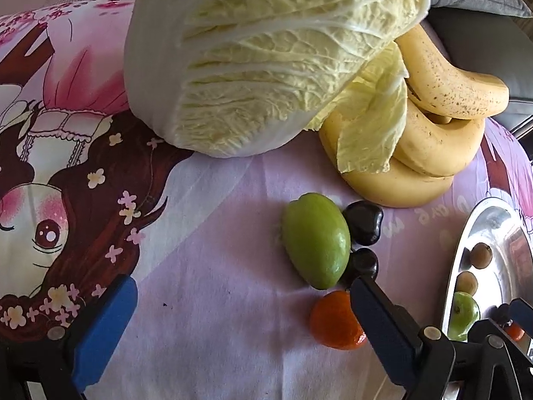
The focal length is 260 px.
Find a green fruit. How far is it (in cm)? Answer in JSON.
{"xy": [316, 236], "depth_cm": 13.2}
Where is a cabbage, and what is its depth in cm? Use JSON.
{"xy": [261, 11], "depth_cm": 5.5}
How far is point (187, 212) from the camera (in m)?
0.154
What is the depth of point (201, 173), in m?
0.165
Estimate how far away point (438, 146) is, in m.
0.135
